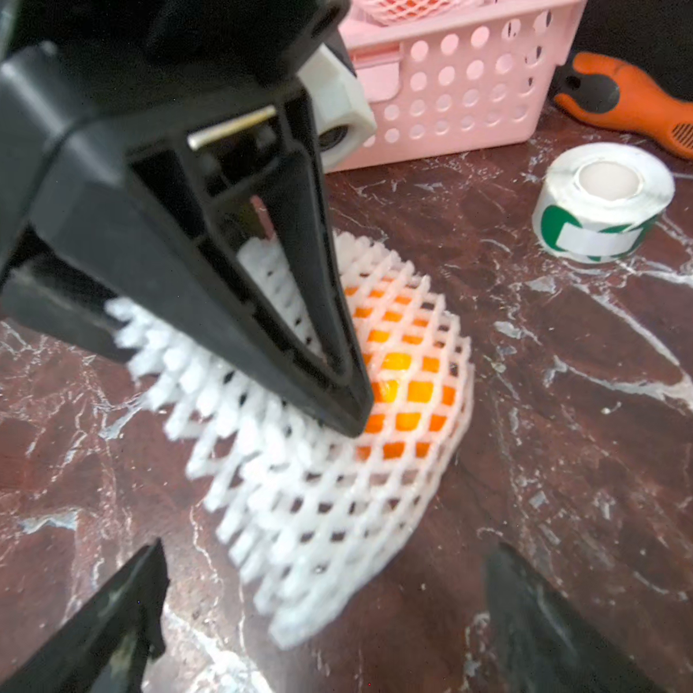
(1) Does the right side of the frame lie nearer to the tape roll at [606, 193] than the left side does?
Solution: yes
(2) Because of the tape roll, which side of the frame is the risky lane, left or right?
Solution: right
